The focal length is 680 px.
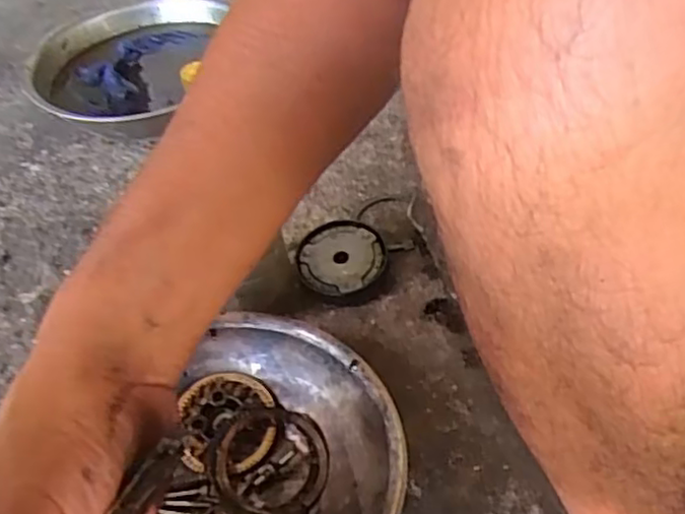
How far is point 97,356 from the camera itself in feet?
0.913

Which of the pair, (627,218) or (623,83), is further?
(627,218)

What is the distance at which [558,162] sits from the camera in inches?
6.66

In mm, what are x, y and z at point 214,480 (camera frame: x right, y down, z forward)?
(-118, 206, 627)

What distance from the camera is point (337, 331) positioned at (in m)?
0.764

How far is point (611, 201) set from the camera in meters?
0.175

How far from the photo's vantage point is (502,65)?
0.540ft

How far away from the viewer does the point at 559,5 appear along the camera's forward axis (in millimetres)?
154

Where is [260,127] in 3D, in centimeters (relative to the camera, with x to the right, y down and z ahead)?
(-3.9, -6.1, 32.0)

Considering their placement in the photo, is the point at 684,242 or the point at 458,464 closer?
the point at 684,242

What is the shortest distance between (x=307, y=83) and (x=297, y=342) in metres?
0.388

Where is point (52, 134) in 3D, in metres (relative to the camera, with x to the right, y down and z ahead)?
(-0.448, -0.189, 1.055)

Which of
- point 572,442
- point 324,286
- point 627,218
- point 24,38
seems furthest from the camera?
point 24,38

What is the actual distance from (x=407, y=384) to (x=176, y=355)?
0.427 m

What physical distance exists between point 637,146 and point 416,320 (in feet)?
1.995

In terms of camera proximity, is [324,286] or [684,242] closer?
[684,242]

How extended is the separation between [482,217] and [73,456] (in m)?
0.175

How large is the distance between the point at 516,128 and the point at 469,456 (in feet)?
1.732

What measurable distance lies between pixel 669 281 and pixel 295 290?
630 millimetres

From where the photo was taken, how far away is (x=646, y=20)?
150 millimetres

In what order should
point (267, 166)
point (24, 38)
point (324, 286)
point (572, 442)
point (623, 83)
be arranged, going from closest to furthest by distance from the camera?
point (623, 83), point (572, 442), point (267, 166), point (324, 286), point (24, 38)

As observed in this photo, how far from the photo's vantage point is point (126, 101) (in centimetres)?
101.5

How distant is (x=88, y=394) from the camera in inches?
10.62
